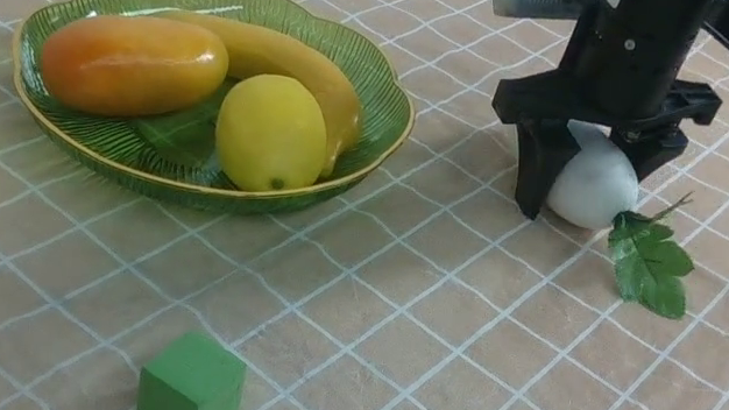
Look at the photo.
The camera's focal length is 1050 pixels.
Input: How far away does the plate @ (70, 140) sit from the point where this was shot? Reply in plain English.
Output: The range from the camera to the plate @ (70, 140) is 554 mm.
Input: Quick one: depth of the white radish @ (594, 185)? Reply in plain English.
Output: The range from the camera to the white radish @ (594, 185) is 616 mm.
Input: distance from camera to the spot at pixel (72, 188)? Reply in plain English.
Output: The spot at pixel (72, 188) sits 570 mm from the camera.
Input: How far does the camera sit from the spot at pixel (207, 283)? Reply in plain English.
Output: The z-distance from the camera to the spot at pixel (207, 283) is 536 mm.
Input: what depth is the spot at pixel (104, 85) at
Reply in plain English.
Output: The distance from the camera to the spot at pixel (104, 85) comes out to 590 mm.
